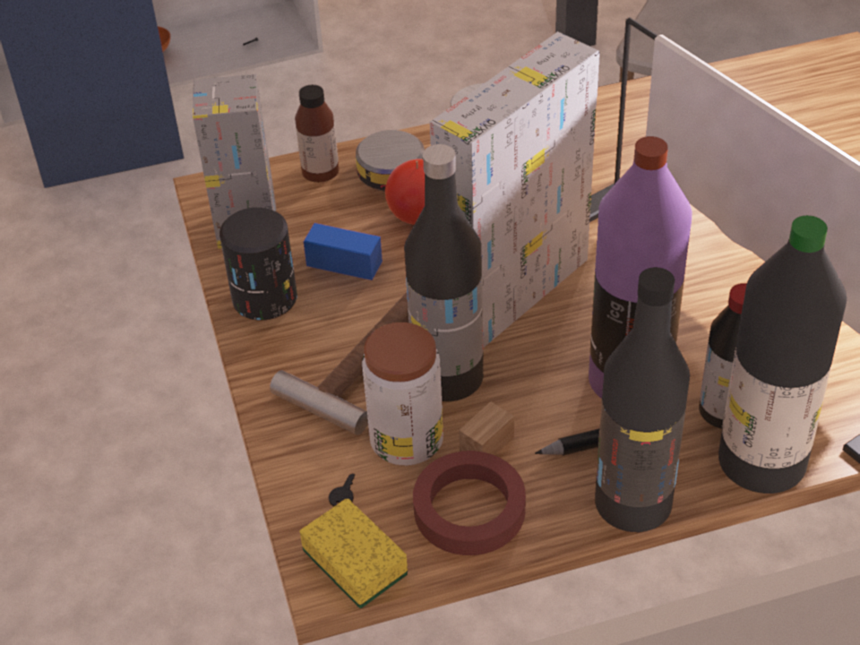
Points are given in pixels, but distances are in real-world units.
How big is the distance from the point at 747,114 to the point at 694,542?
4.011 ft

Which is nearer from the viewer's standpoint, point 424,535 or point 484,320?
point 424,535

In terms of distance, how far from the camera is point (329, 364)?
155.0 centimetres

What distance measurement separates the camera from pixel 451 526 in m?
1.36

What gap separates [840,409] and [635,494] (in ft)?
0.92

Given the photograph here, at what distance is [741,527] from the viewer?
2519mm

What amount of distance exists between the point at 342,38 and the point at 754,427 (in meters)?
2.48

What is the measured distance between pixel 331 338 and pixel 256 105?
267mm

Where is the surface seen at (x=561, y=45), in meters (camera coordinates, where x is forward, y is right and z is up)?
(1.453, 0.133, 0.282)

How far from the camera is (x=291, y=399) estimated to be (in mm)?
1496

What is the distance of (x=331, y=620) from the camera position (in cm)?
132.4

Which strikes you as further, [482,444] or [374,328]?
[374,328]

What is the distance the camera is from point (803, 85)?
1.87m

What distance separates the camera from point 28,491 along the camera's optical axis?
2635 mm

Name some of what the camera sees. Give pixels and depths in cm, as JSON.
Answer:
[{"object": "key", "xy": [342, 492], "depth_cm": 142.2}, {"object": "box", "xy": [232, 146], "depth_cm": 158.2}]

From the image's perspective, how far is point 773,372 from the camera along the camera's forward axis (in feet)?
4.22

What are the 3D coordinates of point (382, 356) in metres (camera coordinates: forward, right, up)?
(1.363, -0.046, -0.032)
